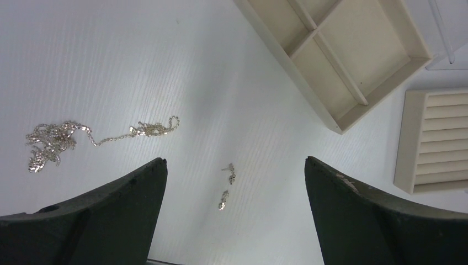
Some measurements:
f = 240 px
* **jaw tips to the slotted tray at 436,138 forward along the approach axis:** 10.6 centimeters
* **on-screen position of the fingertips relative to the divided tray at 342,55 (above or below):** Below
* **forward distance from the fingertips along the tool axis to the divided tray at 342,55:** 16.1 centimeters
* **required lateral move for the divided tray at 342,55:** Right
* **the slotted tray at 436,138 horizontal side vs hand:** Right
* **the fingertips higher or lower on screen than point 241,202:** Higher
